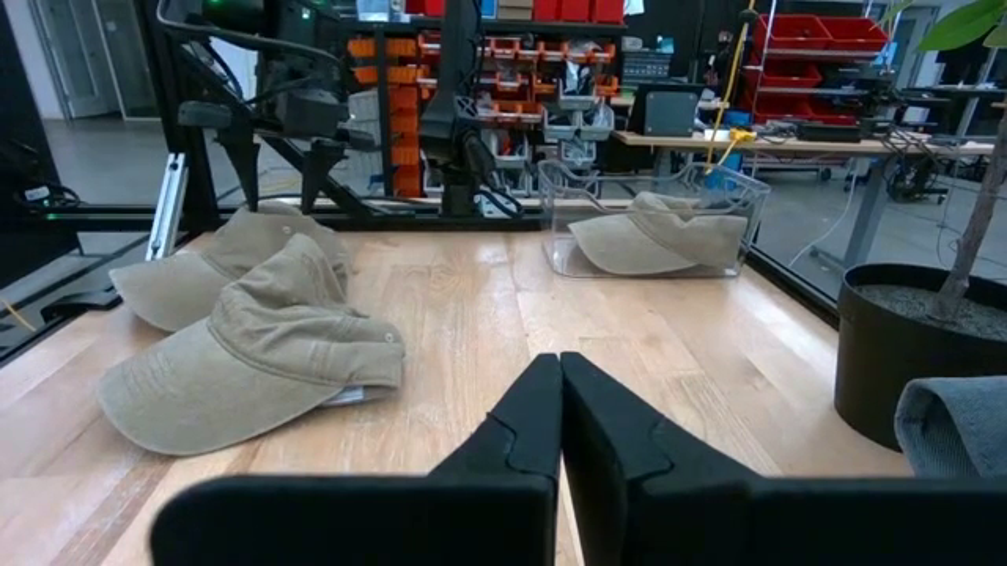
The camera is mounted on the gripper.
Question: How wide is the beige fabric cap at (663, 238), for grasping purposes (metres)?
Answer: 0.087 m wide.

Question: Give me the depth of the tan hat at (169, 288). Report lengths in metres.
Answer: Estimated at 0.453 m.

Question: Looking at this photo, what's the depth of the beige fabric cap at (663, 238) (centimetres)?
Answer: It's roughly 57.0 cm from the lens.

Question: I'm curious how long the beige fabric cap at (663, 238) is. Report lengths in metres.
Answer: 0.191 m or so.

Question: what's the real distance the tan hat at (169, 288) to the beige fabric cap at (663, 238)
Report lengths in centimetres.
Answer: Somewhere around 49.3 cm.

